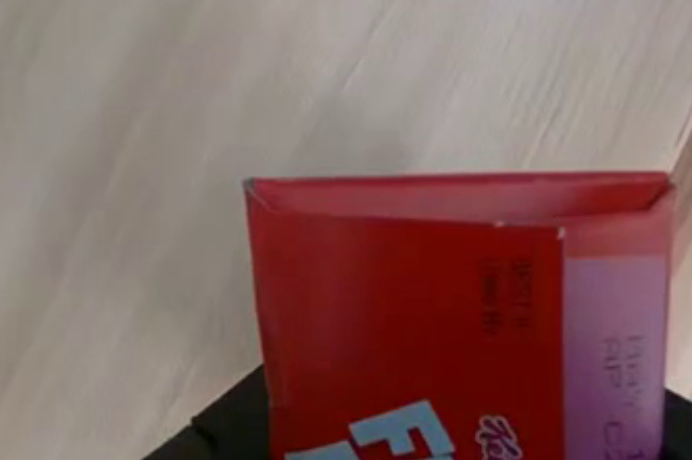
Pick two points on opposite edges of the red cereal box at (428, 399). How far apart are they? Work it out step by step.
Actual span ≈ 3.9 cm
Opposite edges: (272, 399), (661, 399)
Span in pixels = 661 − 272 = 389 px
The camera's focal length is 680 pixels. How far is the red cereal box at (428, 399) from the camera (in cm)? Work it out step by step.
Depth = focal length × actual span ÷ span in pixels = 680 × 3.9 ÷ 389 = 6.8 cm
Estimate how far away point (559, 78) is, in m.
0.211
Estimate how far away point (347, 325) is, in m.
0.067
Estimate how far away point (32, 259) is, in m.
0.194
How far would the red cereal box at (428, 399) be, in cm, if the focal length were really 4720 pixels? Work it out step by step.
Depth = focal length × actual span ÷ span in pixels = 4720 × 3.9 ÷ 389 = 47.3 cm
